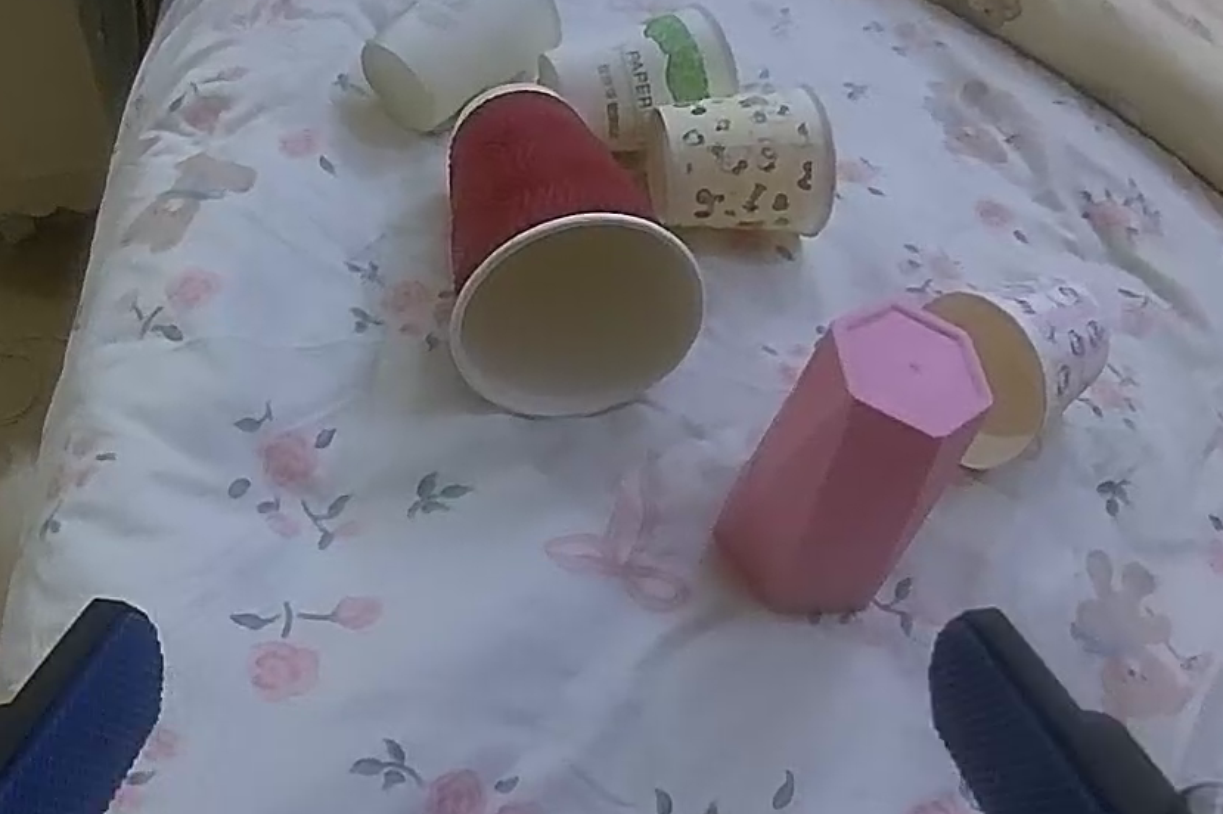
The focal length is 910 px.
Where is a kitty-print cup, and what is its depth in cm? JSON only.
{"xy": [745, 161], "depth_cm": 37.0}
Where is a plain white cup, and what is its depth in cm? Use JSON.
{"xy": [475, 34], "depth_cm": 41.0}
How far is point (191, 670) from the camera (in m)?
0.233
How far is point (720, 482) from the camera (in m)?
0.322
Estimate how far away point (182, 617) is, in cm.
24.6
